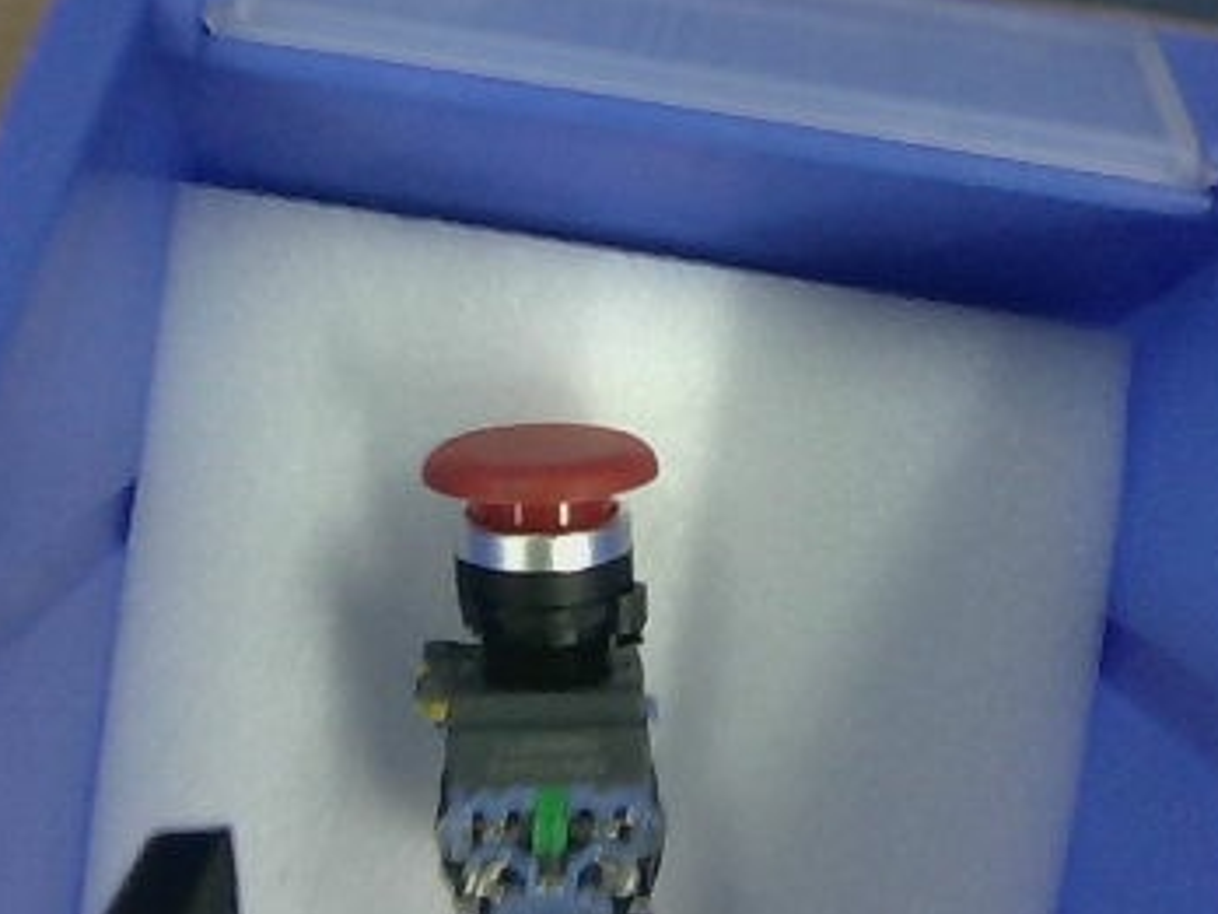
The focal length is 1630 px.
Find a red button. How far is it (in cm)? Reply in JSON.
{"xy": [540, 478], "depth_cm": 25.3}
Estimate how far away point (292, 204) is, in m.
0.279
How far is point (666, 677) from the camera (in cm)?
28.8
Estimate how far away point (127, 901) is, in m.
0.130
